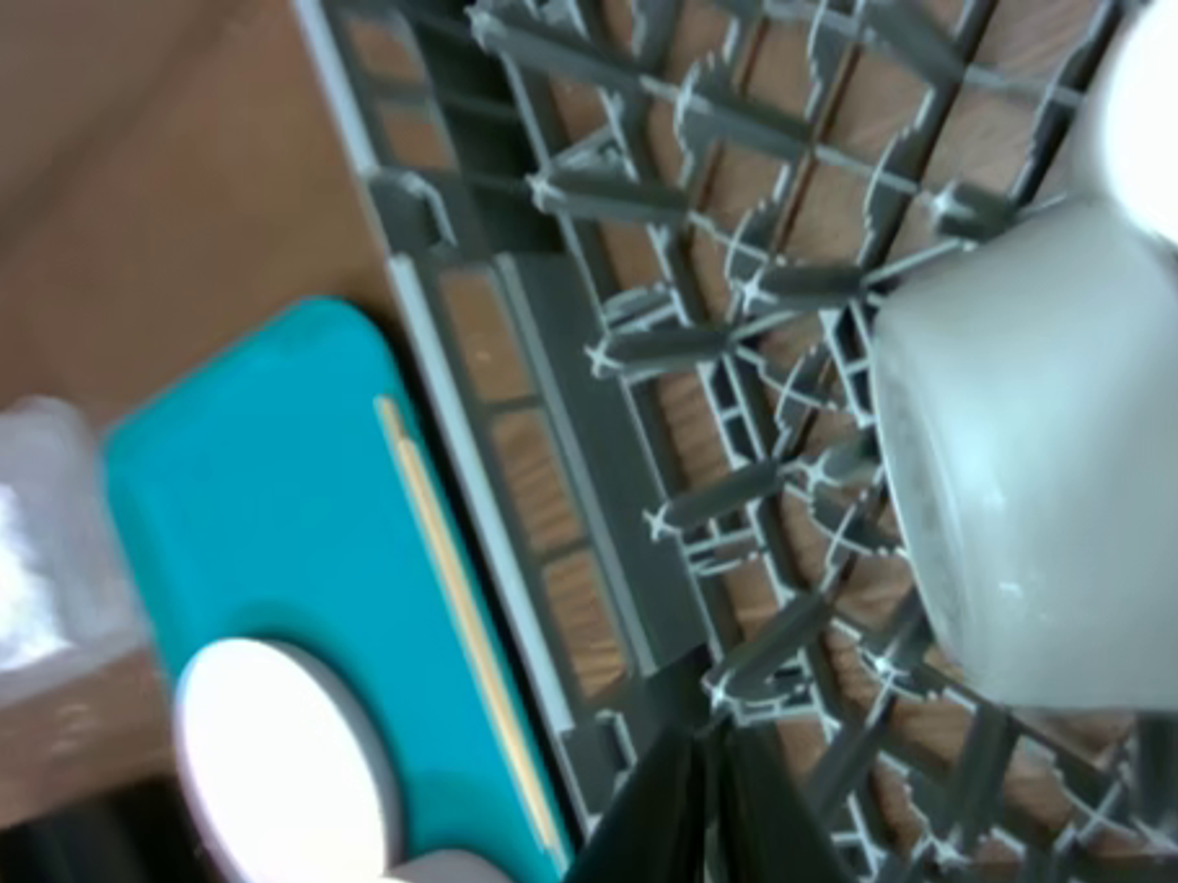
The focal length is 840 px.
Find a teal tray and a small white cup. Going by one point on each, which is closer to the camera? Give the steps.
Teal tray: at (267, 526), depth ≈ 49.0 cm
Small white cup: at (1062, 413), depth ≈ 14.9 cm
Compare the depths: 14.9 < 49.0
Closer: small white cup
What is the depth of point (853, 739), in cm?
30.8
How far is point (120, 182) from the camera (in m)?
0.507
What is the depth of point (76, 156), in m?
0.525
